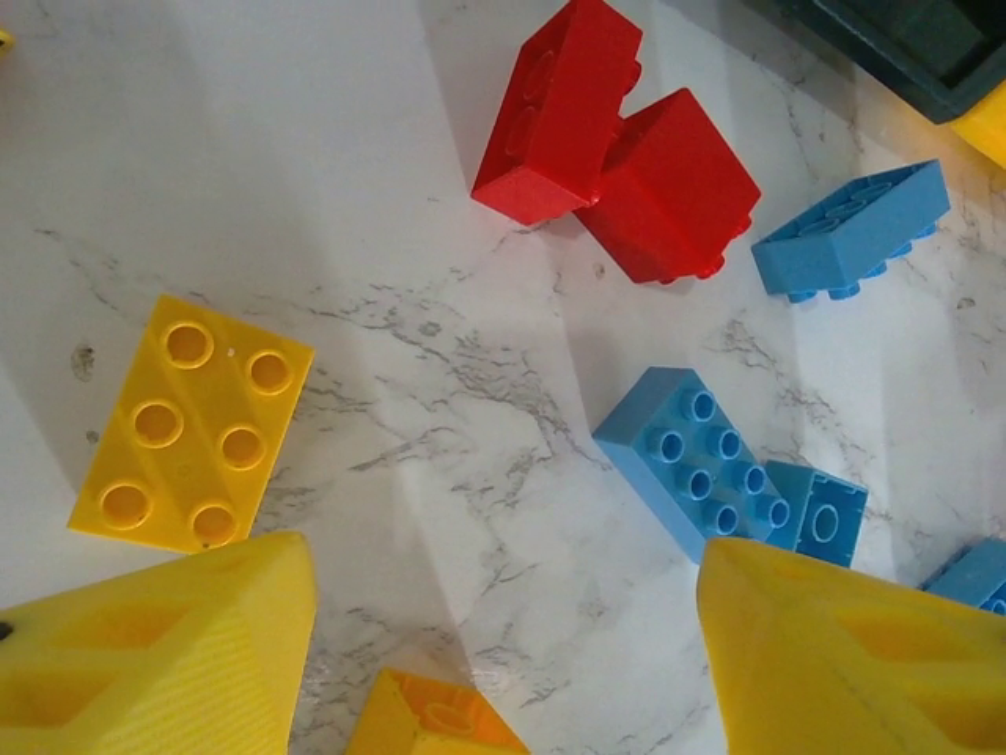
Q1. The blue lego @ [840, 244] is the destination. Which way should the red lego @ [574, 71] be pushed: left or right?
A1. Right

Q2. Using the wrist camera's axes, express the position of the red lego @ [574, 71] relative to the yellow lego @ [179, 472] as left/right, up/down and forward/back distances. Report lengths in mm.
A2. 81 millimeters to the right, 91 millimeters up, 25 millimeters forward

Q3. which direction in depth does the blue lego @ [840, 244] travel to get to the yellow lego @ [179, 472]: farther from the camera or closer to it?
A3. Closer

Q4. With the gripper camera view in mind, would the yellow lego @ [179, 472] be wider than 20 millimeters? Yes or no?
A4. Yes

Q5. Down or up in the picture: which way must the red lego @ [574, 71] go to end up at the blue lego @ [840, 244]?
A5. Down

